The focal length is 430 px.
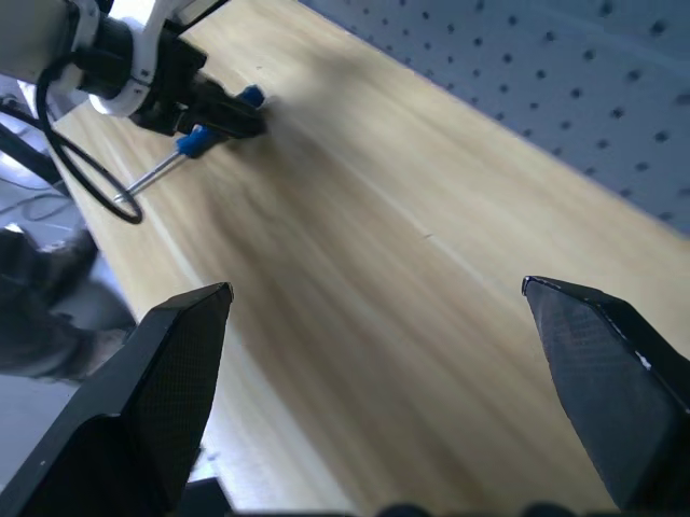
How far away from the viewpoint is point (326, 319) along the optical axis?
269mm

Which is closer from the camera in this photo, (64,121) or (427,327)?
(427,327)

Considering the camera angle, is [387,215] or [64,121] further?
[64,121]

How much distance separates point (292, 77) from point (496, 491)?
1.150 ft

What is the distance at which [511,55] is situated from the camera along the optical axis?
248mm

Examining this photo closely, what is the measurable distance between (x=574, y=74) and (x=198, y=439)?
0.245m

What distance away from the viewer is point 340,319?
0.875 feet

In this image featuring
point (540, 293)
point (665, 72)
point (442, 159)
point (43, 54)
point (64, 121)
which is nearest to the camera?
point (540, 293)

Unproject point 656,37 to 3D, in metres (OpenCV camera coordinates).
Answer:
(0.132, -0.094, 0.177)

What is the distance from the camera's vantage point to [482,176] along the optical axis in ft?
0.939

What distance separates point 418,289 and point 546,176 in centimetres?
11.3

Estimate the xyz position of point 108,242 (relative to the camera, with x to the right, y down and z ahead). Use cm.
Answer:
(-19.0, -1.4, 34.3)

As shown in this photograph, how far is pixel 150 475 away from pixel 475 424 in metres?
0.197

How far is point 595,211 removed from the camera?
25.7 centimetres

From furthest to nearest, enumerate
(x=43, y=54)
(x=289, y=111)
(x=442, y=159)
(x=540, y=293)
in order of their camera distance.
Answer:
(x=289, y=111)
(x=442, y=159)
(x=43, y=54)
(x=540, y=293)

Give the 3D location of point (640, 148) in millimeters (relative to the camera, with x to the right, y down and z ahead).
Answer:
(156, -59, 220)

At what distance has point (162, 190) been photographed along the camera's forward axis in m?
0.356

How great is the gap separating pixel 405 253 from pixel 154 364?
221 mm

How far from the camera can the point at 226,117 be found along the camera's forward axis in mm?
320

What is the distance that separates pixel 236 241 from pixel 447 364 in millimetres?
172

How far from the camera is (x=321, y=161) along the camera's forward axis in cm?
32.7

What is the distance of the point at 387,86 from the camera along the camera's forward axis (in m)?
0.344

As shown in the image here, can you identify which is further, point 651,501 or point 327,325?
point 327,325
